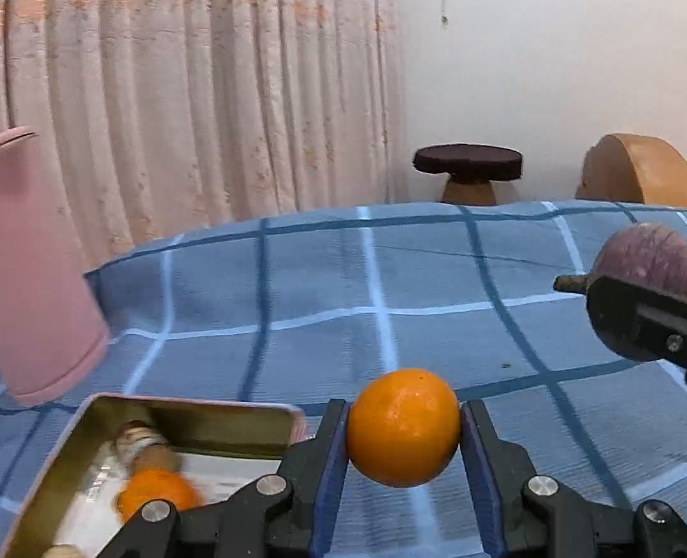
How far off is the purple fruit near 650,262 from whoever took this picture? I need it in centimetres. 9.7 cm.
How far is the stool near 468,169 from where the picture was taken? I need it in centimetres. 190.2 cm.
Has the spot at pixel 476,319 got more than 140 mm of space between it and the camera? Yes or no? Yes.
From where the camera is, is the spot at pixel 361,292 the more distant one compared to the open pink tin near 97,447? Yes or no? Yes.
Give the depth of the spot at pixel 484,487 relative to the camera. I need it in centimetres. 7.6 cm.
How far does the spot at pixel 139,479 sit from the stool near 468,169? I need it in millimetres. 2009 mm.
